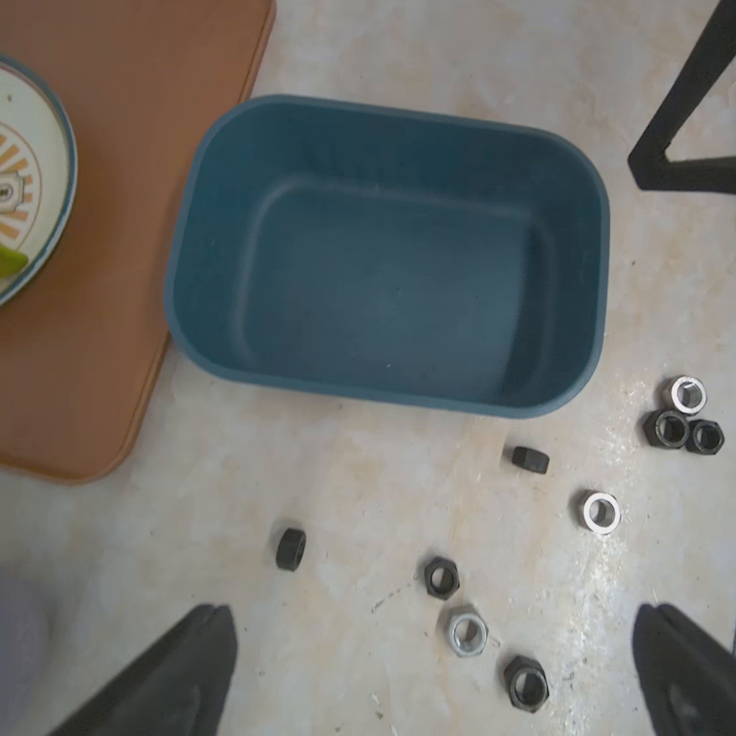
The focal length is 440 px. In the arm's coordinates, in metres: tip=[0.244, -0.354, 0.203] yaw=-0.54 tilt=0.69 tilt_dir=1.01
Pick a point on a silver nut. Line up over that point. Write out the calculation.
Silver nut: pixel (468, 631)
Spot straight below the gripper: (417, 523)
Error right in the image ≈ 0.030 m
Error up in the image ≈ -0.060 m
Image right, in the arm's axes = (cos(yaw), sin(yaw)) = (cos(-0.54), sin(-0.54)) = (0.858, -0.514)
Image up, in the arm's axes = (-sin(yaw), cos(yaw)) = (0.514, 0.858)
Move = error right · image right + error up · image up = 0.030 · (0.858, -0.514) + (-0.060) · (0.514, 0.858) = (-0.005, -0.067) m
Goal = tip + move = (0.244, -0.354) + (-0.005, -0.067) = (0.239, -0.421) m
Distance to move = √((-0.005)² + (-0.067)²) = 0.067 m
Lined up before the move (within 0.02 m)? 0.067 ≥ 0.02, so no
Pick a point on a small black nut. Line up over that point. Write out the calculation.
Small black nut: pixel (667, 429)
Spot straight below the gripper: (417, 523)
Error right in the image ≈ 0.168 m
Error up in the image ≈ 0.055 m
Image right, in the arm's axes = (cos(yaw), sin(yaw)) = (cos(-0.54), sin(-0.54)) = (0.858, -0.514)
Image up, in the arm's axes = (-sin(yaw), cos(yaw)) = (0.514, 0.858)
Move = error right · image right + error up · image up = 0.168 · (0.858, -0.514) + 0.055 · (0.514, 0.858) = (0.172, -0.039) m
Goal = tip + move = (0.244, -0.354) + (0.172, -0.039) = (0.416, -0.393) m
Distance to move = √(0.172² + (-0.039)²) = 0.176 m
Lined up before the move (within 0.02 m)? 0.176 ≥ 0.02, so no
